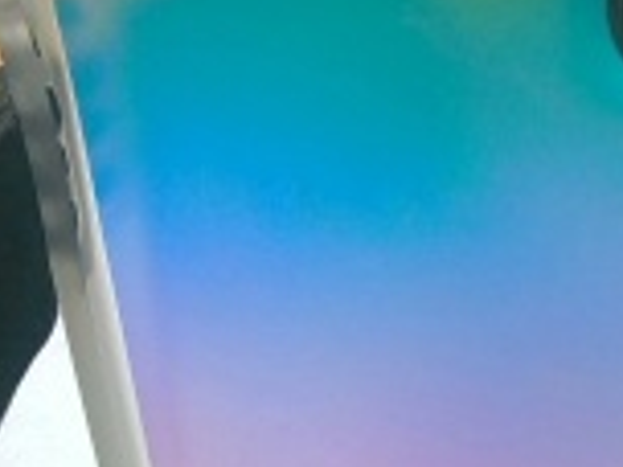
- nearer item, the surface at (440,75) vs the surface at (190,391): surface at (440,75)
- depth at the surface at (444,272) (centimetres): 9.0
- range to the surface at (256,194) (centimetres): 8.7
- range to the surface at (538,284) (centimetres): 8.9
- the surface at (67,428)/the surface at (223,395) closer to camera: surface at (223,395)
- distance between the surface at (190,391) and the surface at (67,428) (centimetres): 16.5
